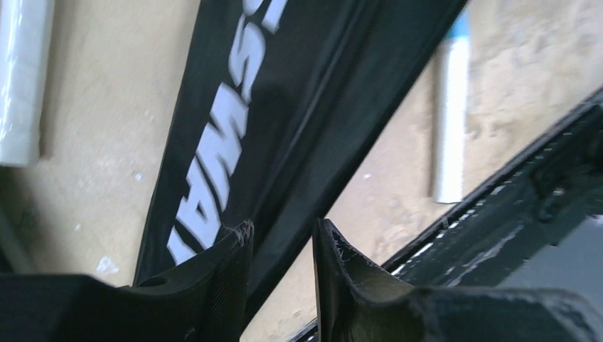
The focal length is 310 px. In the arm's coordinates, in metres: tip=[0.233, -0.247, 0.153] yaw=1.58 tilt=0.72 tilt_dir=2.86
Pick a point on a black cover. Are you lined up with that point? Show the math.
Black cover: pixel (262, 188)
Where the gripper would land if it went straight down: (260, 180)
Offset right in the picture ~ 0.002 m
Offset up in the picture ~ -0.007 m
Picture right, in the arm's axes = (cos(yaw), sin(yaw)) = (cos(1.58), sin(1.58)) = (-0.009, 1.000)
Picture up, in the arm's axes = (-sin(yaw), cos(yaw)) = (-1.000, -0.009)
Move = offset right * picture right + offset up * picture up = 0.002 * (-0.009, 1.000) + (-0.007) * (-1.000, -0.009) = (0.007, 0.002) m
New position = tip + move = (0.233, -0.247) + (0.007, 0.002) = (0.240, -0.245) m
Length of the move = sqrt(0.007**2 + 0.002**2) = 0.007 m
Lined up (within 0.02 m)? 0.007 < 0.02, so yes
